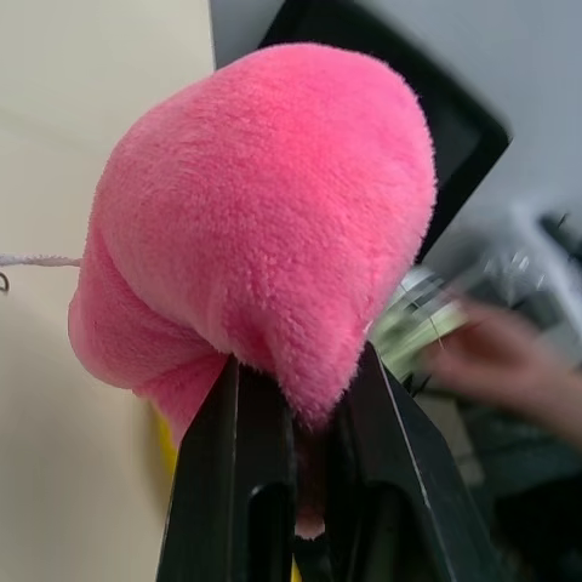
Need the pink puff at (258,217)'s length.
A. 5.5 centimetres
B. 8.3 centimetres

B

